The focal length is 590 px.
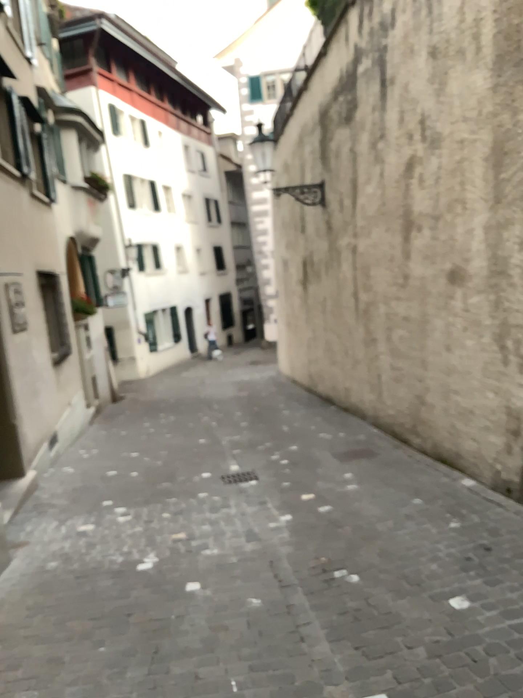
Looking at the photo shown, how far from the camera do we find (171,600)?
3.34 meters

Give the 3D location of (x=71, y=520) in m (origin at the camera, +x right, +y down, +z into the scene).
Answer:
(-1.61, 1.46, 4.96)

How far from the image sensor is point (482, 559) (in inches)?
132

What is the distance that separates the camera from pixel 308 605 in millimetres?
3113

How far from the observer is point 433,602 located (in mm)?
2951

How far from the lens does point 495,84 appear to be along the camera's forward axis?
3.98 meters

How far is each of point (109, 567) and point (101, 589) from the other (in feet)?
1.12

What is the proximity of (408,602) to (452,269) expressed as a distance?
8.56 feet

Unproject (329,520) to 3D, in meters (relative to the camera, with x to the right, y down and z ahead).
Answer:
(0.49, 1.28, 4.35)

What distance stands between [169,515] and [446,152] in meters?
3.65

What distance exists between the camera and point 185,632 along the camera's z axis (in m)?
2.96

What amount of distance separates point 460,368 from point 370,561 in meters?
1.84

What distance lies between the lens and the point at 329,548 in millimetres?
3848

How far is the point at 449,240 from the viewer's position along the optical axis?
15.1 feet

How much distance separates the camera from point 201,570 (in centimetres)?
373

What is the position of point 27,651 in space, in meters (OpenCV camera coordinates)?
(-1.15, 1.49, 2.89)
